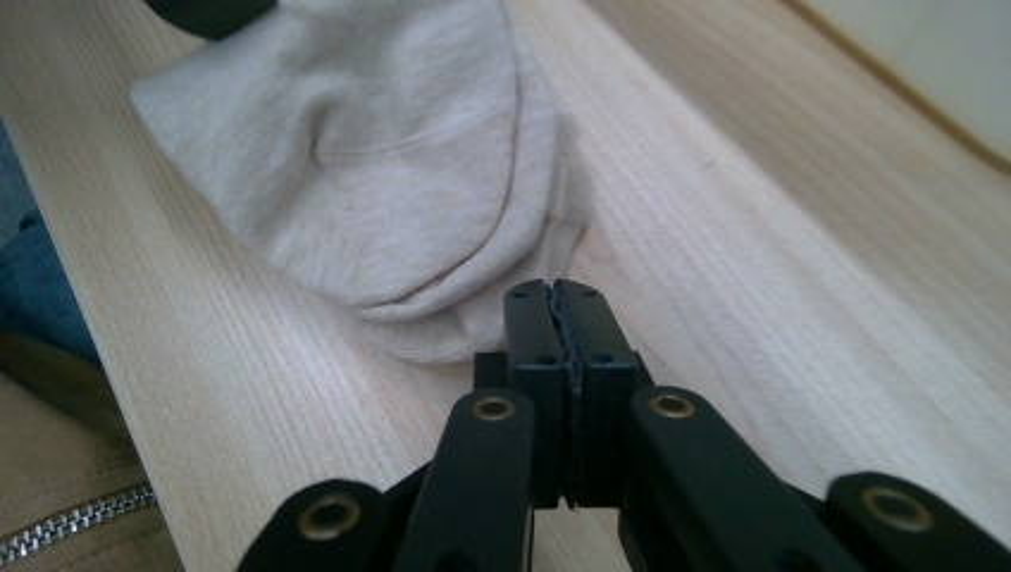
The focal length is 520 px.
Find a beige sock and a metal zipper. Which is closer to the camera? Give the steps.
Beige sock: at (356, 125), depth ~ 12.3 cm
Metal zipper: at (65, 525), depth ~ 14.6 cm
Compare the depths: 12.3 < 14.6
Closer to the camera: beige sock
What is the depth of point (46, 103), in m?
0.16
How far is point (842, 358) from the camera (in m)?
0.12
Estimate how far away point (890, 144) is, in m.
0.14
